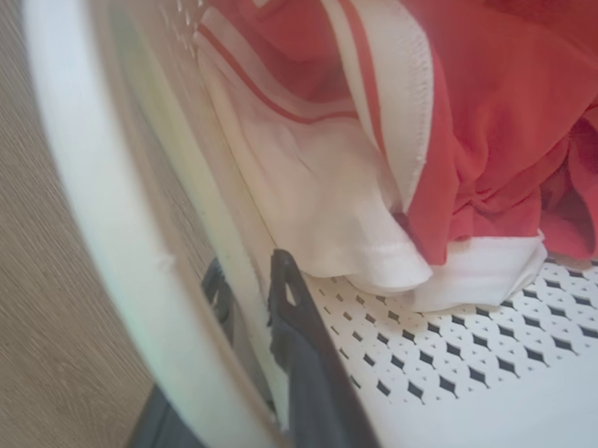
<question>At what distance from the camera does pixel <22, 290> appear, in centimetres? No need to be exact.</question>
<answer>28cm</answer>
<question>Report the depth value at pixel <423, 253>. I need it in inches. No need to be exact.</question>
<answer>5in</answer>
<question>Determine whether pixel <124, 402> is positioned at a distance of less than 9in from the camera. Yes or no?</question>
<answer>no</answer>
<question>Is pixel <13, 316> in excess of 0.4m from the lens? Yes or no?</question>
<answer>no</answer>
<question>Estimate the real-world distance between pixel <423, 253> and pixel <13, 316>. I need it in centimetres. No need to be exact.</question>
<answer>34cm</answer>
